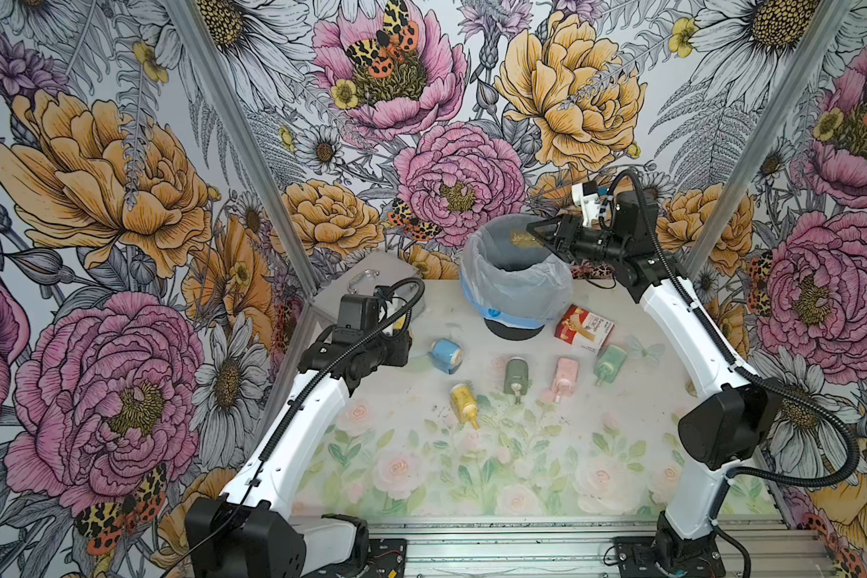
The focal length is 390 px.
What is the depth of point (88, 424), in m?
0.56
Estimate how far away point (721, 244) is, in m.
1.09
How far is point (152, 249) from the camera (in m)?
0.67
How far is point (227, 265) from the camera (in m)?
0.86
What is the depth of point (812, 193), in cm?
79.5
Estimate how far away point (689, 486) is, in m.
0.60
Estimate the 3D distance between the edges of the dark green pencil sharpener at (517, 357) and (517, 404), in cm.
11.6
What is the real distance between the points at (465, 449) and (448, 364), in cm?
21.0
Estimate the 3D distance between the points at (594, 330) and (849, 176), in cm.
58.7
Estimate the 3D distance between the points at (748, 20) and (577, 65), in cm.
32.9
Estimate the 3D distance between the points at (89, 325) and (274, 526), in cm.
44.4
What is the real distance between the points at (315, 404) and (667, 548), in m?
0.62
